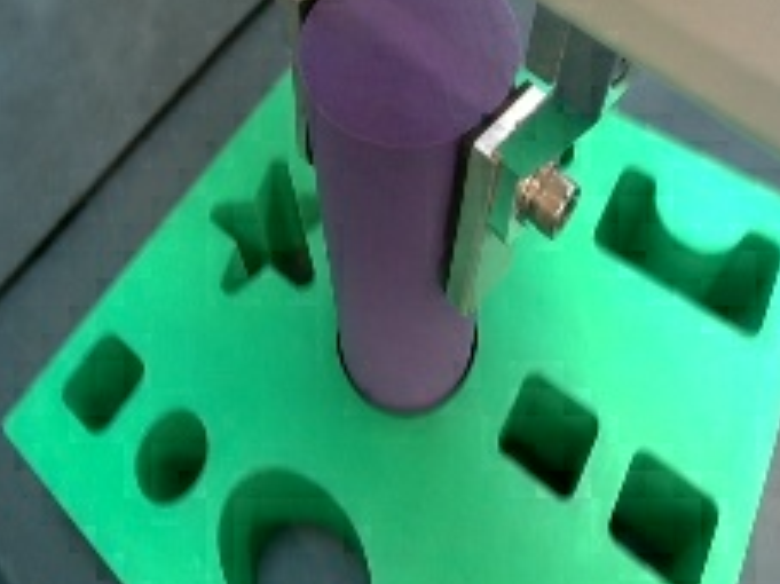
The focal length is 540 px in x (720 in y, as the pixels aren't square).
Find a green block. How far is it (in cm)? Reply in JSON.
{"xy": [575, 523], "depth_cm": 16.9}
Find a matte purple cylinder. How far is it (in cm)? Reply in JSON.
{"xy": [400, 60], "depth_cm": 11.6}
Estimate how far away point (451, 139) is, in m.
0.106
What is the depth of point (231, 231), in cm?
25.0
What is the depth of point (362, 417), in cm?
19.1
